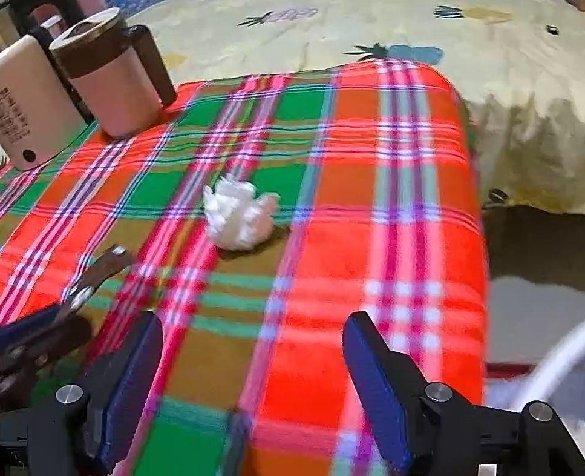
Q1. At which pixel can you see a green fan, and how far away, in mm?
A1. No green fan in view, so I can't say.

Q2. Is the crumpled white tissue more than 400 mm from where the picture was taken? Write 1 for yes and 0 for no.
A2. 0

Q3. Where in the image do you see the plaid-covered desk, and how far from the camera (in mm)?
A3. <410, 201>, 232 mm

